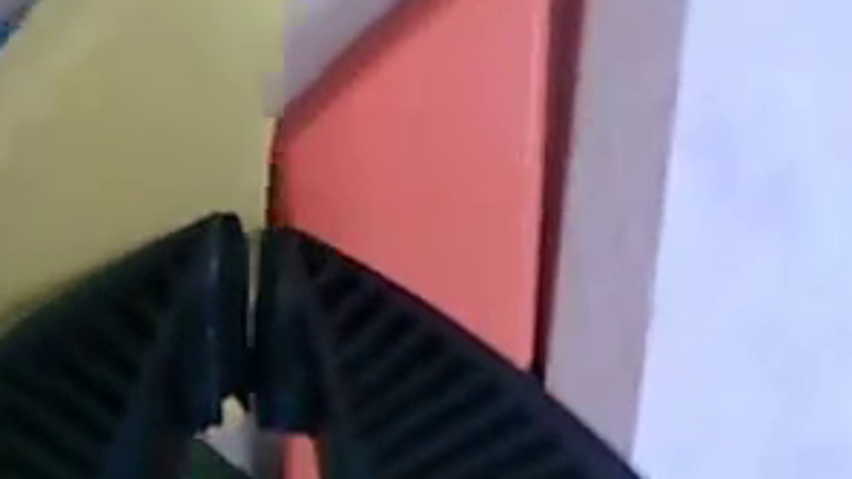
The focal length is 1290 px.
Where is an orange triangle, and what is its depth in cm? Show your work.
Pixel: (408, 164)
Edges: (285, 117), (543, 129)
Span in pixels = √((543 − 285)² + (129 − 117)²) = 258 px
Physical span ≈ 2.5 cm
Depth = focal length × physical span / span in pixels = 1290 × 2.5 / 258 = 12.5 cm
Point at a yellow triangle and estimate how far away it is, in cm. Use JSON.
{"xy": [116, 127], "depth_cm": 12.0}
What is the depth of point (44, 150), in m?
0.119
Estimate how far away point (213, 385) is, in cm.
11.8
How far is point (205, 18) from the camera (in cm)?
11.7
